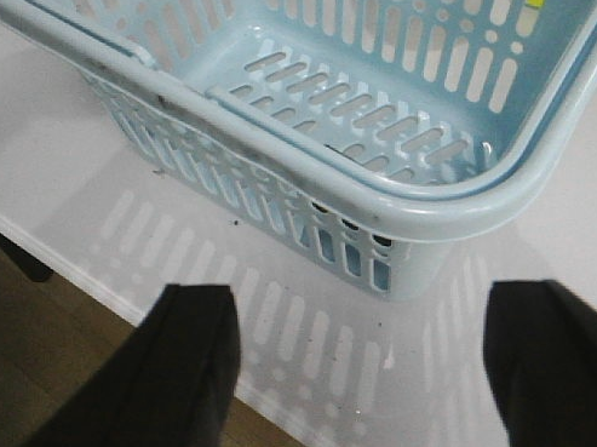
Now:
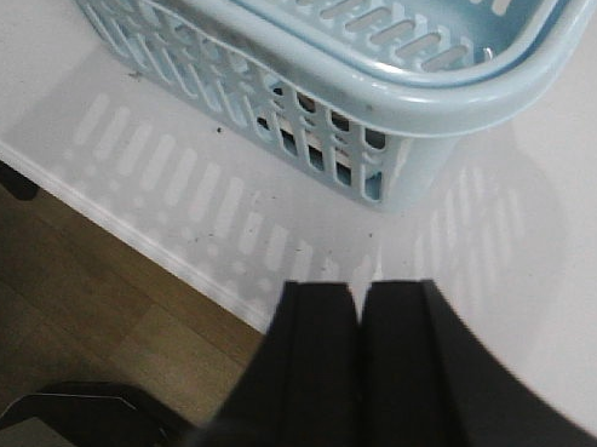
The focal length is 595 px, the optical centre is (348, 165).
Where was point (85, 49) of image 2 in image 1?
[113, 148]
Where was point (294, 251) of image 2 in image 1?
[307, 341]
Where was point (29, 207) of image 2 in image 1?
[43, 290]
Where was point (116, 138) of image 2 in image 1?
[140, 232]
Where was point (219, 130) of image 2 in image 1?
[236, 223]
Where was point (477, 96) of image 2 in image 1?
[472, 208]
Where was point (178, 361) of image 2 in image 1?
out of view
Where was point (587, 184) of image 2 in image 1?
[587, 272]
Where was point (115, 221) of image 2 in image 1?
[137, 312]
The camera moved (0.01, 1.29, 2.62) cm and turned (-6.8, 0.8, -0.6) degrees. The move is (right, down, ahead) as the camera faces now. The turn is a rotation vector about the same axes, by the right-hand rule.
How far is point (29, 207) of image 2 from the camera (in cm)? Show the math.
In image 1: (43, 290)
Lens distortion: small
Corrected for the turn = (43, 290) rotated by (6.8, -0.8, 0.6) degrees = (37, 215)
Disparity in x = 37 - 29 = 8 px, too small to triangulate
Depth ≈ 130.7 cm
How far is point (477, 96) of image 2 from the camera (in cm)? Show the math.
In image 1: (472, 208)
Lens distortion: small
Corrected for the turn = (472, 208) rotated by (6.8, -0.8, 0.6) degrees = (463, 139)
Disparity in y = 139 - 96 = 43 px
Pixels from centre = 139 - 165 = -26 px
Depth = (focal length × move down - pixels from centre × move ahead) / disparity = (595 × 1.29 - (-26) × 2.62) / 43 = (767.55 - (-68.12)) / 43 = 835.67 / 43 = 19.4 cm
